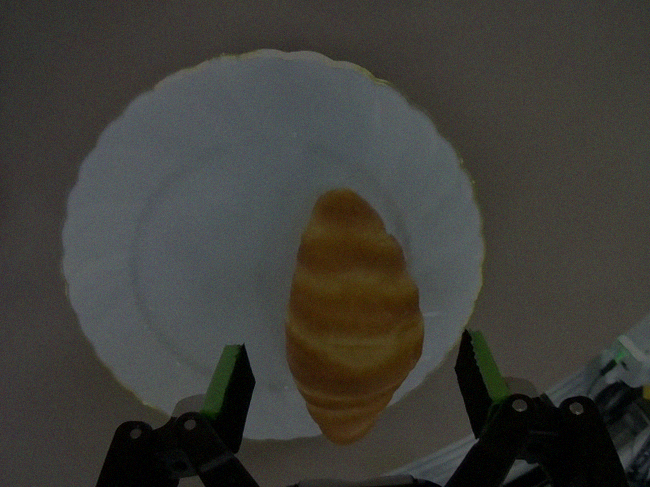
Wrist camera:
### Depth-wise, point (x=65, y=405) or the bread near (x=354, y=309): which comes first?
The bread near (x=354, y=309).

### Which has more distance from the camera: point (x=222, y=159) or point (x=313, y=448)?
Point (x=313, y=448).

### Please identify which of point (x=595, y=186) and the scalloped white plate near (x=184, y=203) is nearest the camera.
The scalloped white plate near (x=184, y=203).

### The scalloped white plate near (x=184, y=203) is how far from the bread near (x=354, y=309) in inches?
~3.6 in.

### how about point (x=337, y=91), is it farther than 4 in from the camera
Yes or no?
Yes.

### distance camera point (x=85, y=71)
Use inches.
~5.4 in.

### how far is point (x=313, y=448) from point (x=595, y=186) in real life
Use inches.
~11.0 in.

